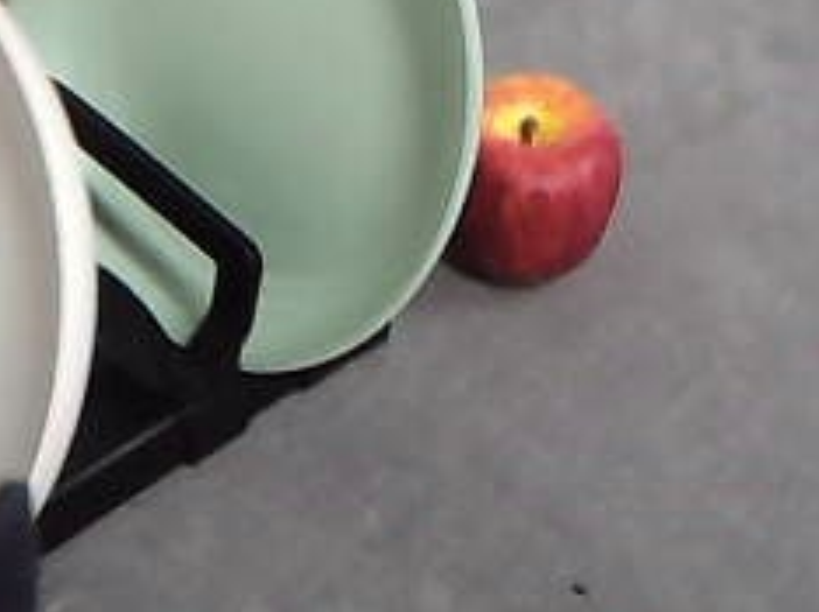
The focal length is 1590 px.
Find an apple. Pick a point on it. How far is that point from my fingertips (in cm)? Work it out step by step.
Where the fingertips would meet: pixel (574, 525), depth ≈ 13.3 cm
Apple: pixel (544, 183), depth ≈ 57.6 cm
Ahead = object depth - fingertip depth = 57.6 - 13.3 = 44.3 cm
Right of the fingertips ≈ -1.1 cm
Down from the fingertips ≈ -3.5 cm
Distance = √(ahead² + right² + down²) = √(44.3² + (-1.1)² + (-3.5)²) = 44.5 cm
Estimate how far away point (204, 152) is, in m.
0.55
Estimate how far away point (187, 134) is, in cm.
55.1
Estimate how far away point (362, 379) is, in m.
0.56
